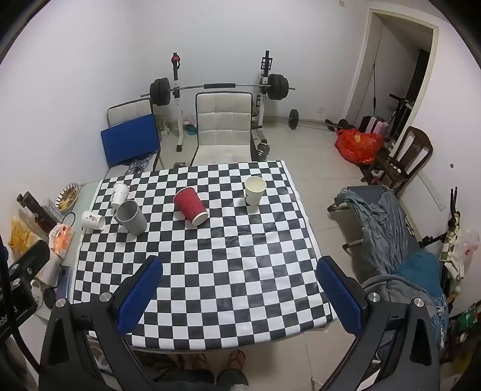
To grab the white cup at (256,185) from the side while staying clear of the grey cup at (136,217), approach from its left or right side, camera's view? right
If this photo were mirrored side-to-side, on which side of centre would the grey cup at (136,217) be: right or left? right
